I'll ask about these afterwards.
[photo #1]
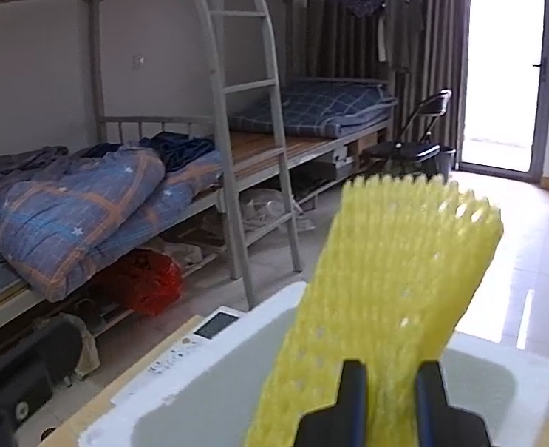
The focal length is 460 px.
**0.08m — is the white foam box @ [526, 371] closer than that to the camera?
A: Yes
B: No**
B

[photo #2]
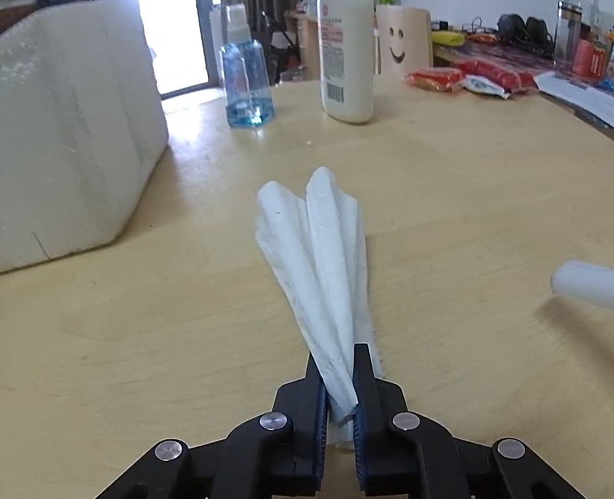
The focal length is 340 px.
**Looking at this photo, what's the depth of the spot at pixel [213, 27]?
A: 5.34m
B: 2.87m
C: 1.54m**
B

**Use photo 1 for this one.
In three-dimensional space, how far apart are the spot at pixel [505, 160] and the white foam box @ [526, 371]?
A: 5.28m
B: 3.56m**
B

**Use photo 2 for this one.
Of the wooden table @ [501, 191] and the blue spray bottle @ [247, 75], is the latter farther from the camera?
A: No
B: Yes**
B

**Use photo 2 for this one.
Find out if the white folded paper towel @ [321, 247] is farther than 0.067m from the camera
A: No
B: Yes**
B

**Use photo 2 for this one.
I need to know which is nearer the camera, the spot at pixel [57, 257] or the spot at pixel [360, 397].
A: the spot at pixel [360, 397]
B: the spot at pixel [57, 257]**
A

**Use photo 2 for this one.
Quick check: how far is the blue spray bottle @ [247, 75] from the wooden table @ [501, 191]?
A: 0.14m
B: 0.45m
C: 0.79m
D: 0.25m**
D

